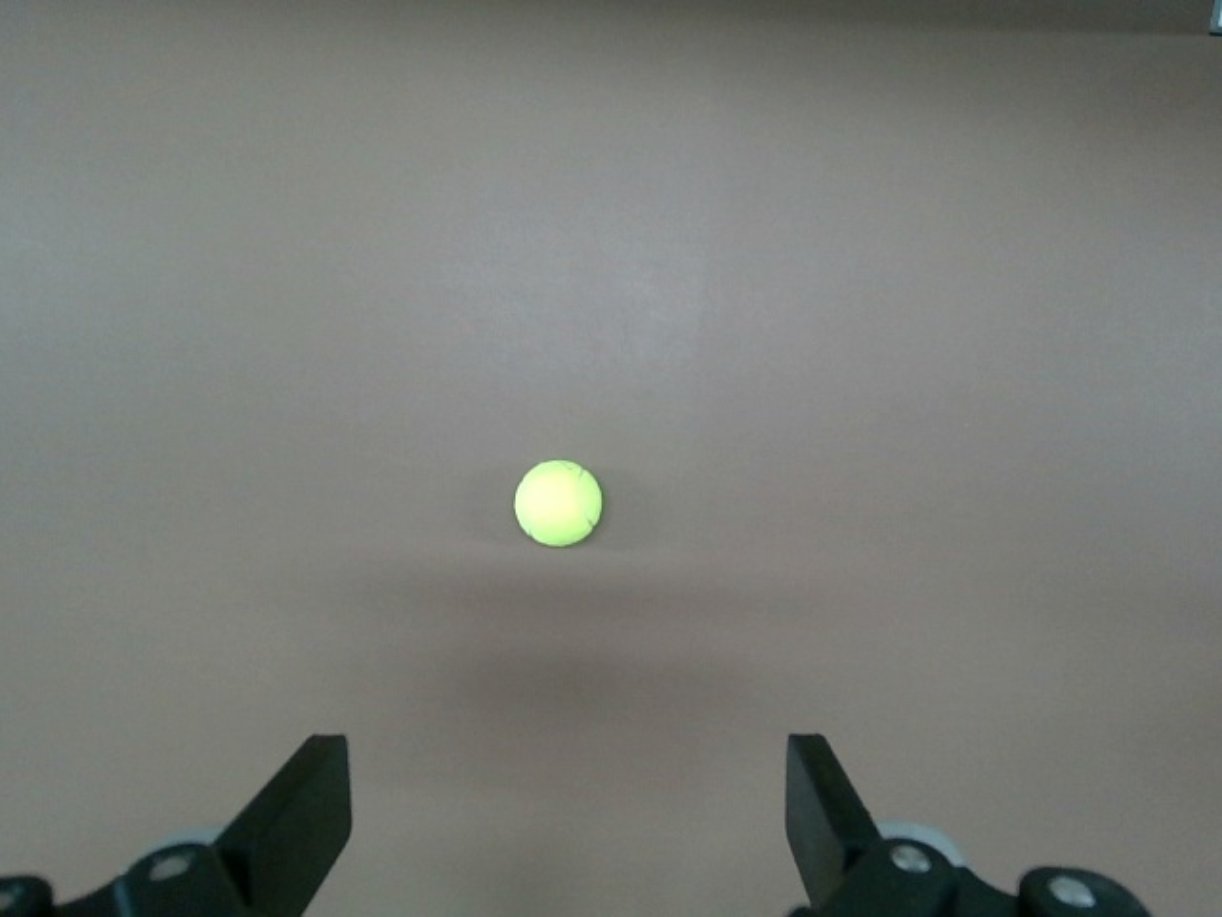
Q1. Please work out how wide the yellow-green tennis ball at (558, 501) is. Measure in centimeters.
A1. 6.5 cm or so.

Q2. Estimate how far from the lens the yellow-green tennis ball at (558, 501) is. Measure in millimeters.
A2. 551 mm or so.

